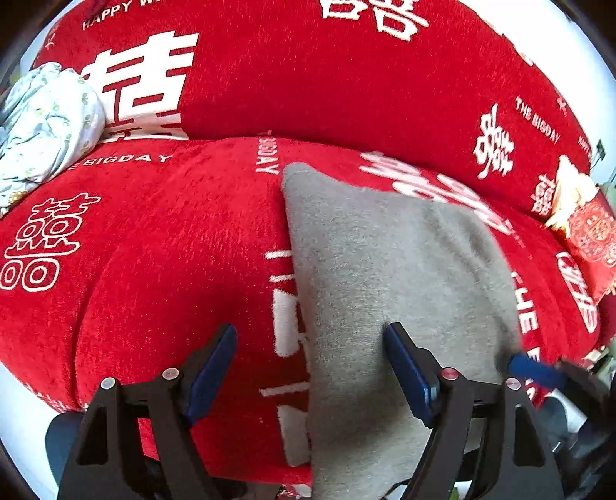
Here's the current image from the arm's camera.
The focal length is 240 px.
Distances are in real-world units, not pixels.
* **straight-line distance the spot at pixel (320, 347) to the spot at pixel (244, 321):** 59 millimetres
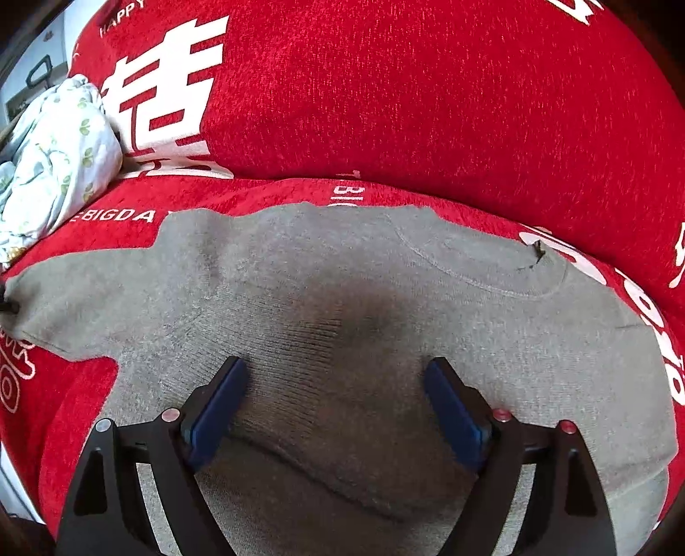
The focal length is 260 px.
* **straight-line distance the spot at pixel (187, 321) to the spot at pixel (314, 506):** 114 millimetres
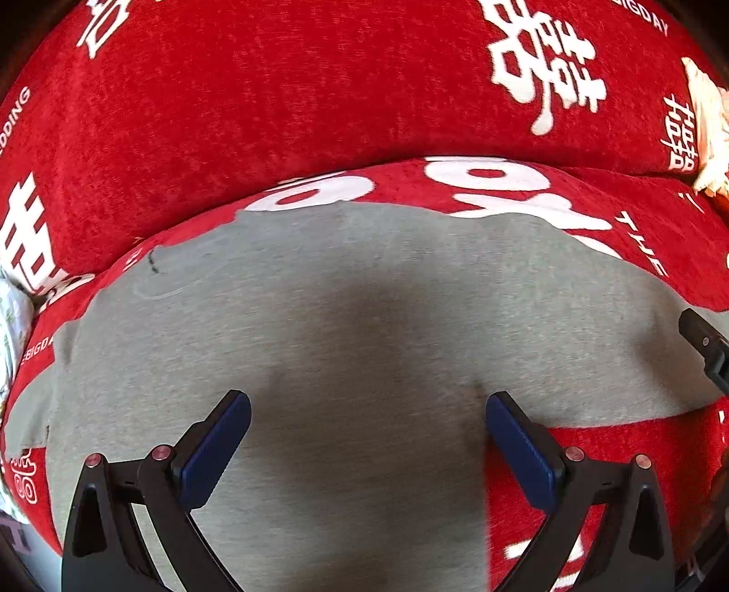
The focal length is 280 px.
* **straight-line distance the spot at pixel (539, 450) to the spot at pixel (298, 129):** 286 millimetres
